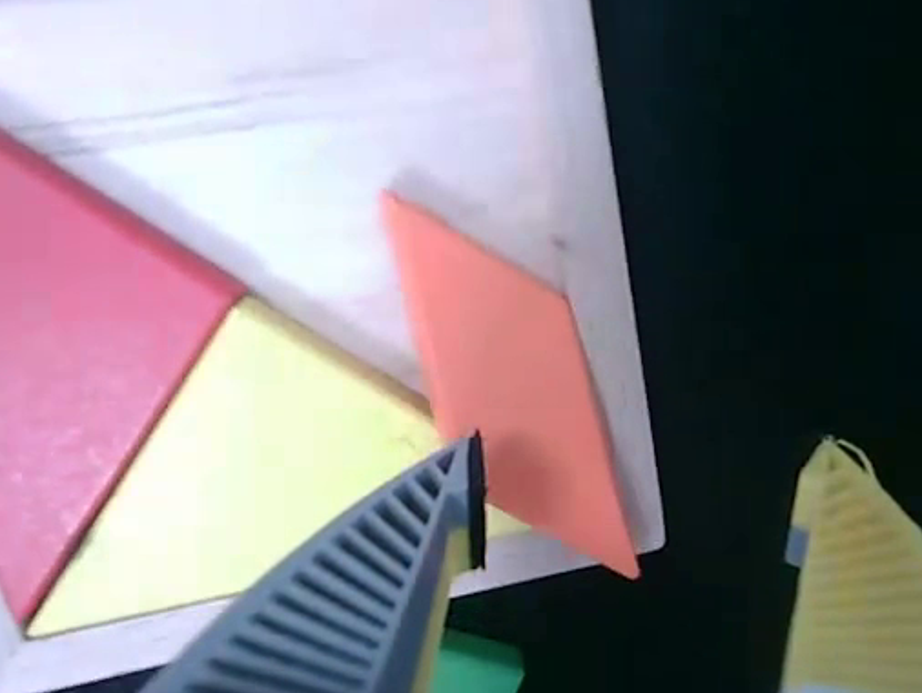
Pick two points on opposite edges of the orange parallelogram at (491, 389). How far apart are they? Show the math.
True size ≈ 2.8 cm
Opposite edges: (431, 405), (587, 365)
Size in pixels = sqrt((587 - 431)^2 + (405 - 365)^2) = 161 px
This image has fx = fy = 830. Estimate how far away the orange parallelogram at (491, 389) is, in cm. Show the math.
Depth = focal length * true size / size in pixels = 830 * 2.8 / 161 = 14.4 cm
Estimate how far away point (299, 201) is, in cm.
13.4
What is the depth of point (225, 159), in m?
0.13
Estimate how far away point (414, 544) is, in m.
0.10
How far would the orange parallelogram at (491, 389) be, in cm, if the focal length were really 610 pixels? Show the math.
Depth = focal length * true size / size in pixels = 610 * 2.8 / 161 = 10.6 cm
